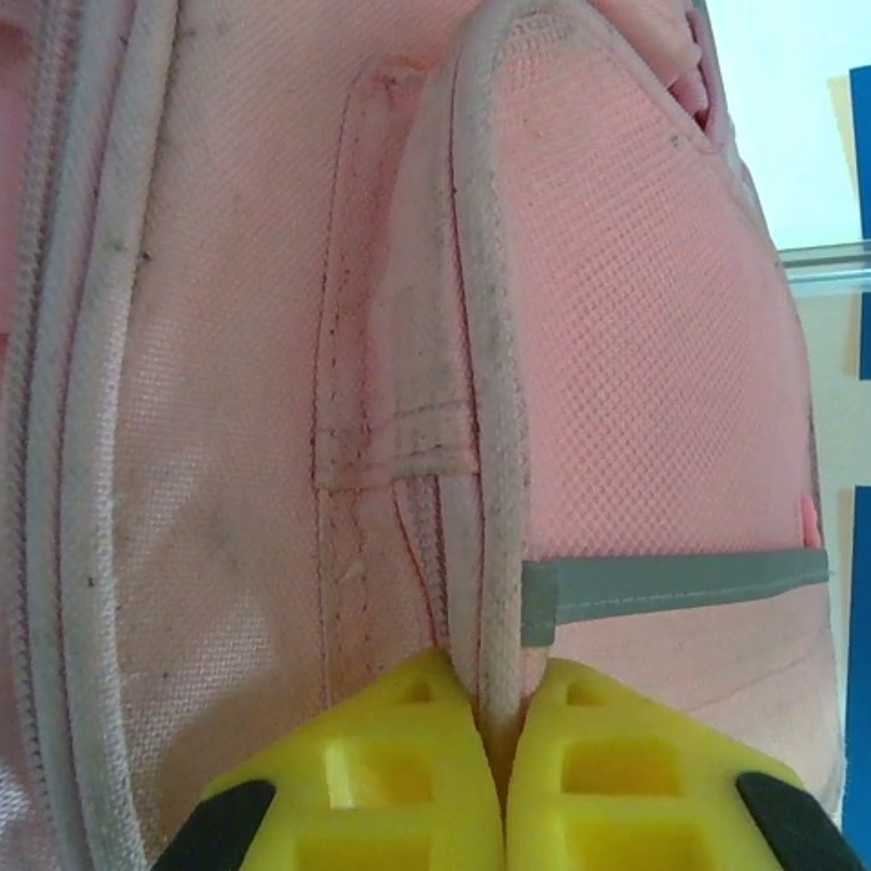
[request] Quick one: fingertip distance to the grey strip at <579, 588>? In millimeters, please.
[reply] 18 millimeters.
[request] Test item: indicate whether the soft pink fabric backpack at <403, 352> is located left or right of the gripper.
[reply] Left.
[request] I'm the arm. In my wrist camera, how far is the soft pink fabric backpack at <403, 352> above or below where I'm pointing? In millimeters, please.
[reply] 42 millimeters up.
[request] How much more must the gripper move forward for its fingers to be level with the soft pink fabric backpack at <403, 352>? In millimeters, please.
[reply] 17 millimeters.
